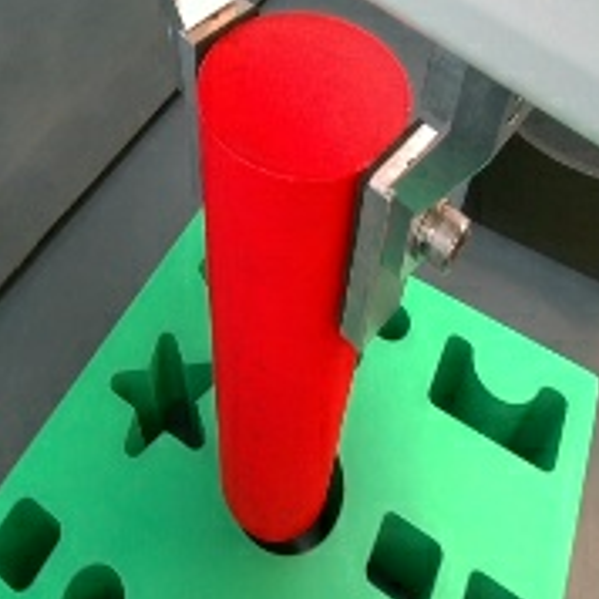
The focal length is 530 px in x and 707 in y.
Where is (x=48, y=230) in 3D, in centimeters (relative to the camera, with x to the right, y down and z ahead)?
(-17.9, -3.7, 36.5)

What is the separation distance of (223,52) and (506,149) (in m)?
0.282

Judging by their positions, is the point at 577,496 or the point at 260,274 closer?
the point at 260,274

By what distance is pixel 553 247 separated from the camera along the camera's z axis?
1.258 ft

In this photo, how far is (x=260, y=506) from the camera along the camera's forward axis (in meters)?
0.197

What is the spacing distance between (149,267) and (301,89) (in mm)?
260

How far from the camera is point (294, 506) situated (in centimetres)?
19.8

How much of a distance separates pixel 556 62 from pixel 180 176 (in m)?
0.368

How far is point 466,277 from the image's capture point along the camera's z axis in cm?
37.5

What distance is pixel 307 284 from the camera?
0.127m

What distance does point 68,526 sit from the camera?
21.8cm

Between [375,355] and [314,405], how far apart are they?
11.9cm

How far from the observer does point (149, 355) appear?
266 millimetres

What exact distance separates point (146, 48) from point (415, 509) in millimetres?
356

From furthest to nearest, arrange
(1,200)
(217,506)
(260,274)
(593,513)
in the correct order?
(1,200) > (593,513) > (217,506) > (260,274)

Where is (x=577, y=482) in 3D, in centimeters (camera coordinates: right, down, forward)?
(12.6, 6.3, 24.6)

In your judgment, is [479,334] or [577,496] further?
[479,334]

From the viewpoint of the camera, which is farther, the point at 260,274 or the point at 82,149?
the point at 82,149

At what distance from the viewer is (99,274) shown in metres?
0.356

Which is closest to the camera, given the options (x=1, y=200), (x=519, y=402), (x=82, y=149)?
(x=519, y=402)

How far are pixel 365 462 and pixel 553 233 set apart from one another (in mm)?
216

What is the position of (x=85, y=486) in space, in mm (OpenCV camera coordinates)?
(-97, 64, 228)

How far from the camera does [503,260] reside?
15.15 inches
